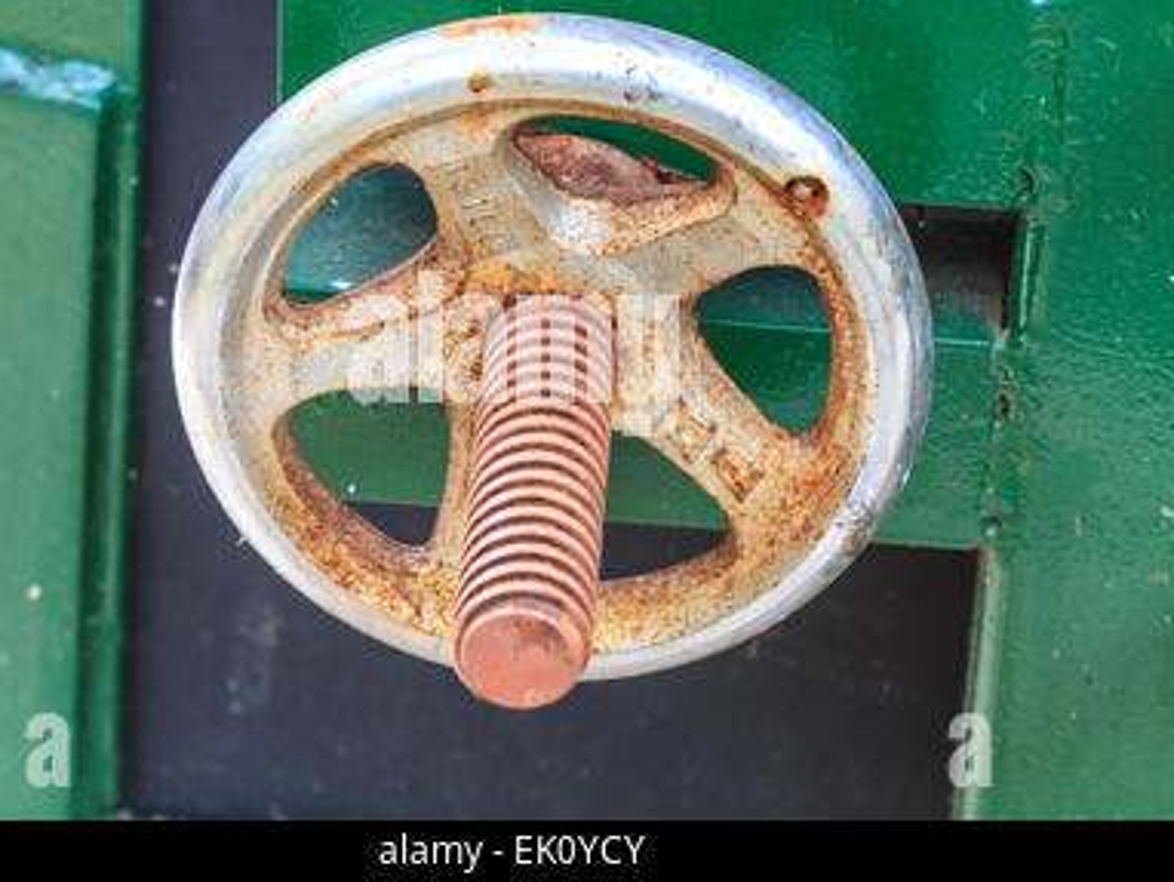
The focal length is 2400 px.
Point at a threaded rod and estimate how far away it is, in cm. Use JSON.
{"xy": [536, 502], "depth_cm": 47.6}
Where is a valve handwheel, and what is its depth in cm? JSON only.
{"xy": [560, 256], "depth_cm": 50.8}
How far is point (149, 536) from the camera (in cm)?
70.0
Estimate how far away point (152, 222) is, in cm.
66.3
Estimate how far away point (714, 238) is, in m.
0.506
